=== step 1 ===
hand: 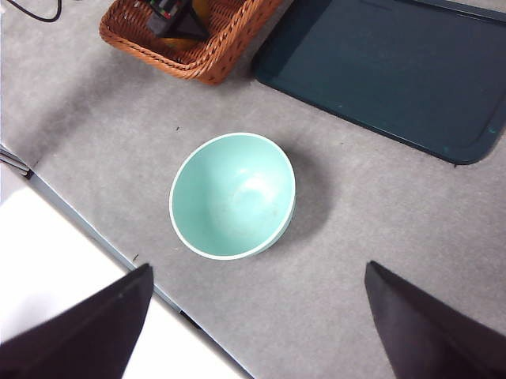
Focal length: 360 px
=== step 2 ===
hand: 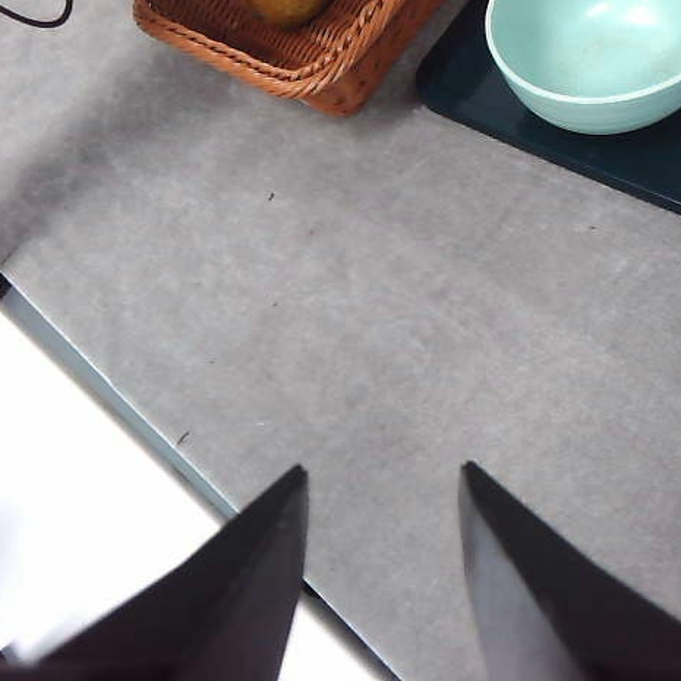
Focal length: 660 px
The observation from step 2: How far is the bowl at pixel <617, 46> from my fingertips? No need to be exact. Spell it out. thirty-four centimetres
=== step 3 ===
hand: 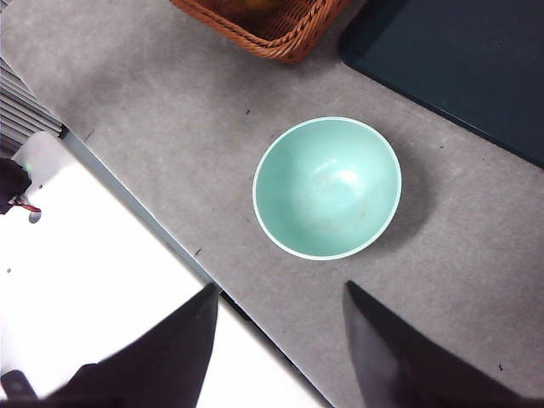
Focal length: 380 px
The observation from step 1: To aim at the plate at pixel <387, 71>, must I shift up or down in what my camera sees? up
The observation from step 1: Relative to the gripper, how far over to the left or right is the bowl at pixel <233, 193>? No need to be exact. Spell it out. three centimetres left
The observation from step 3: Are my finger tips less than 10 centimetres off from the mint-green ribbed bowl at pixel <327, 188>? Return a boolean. false
